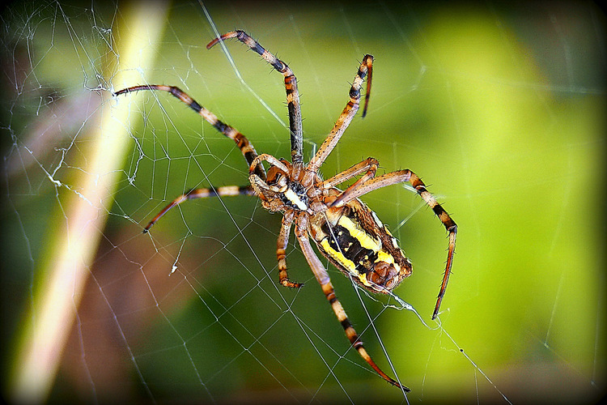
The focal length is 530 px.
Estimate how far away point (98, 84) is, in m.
0.062
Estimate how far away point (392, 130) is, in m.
0.083
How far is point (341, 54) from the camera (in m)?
0.092
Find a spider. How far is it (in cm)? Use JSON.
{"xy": [320, 200], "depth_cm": 6.5}
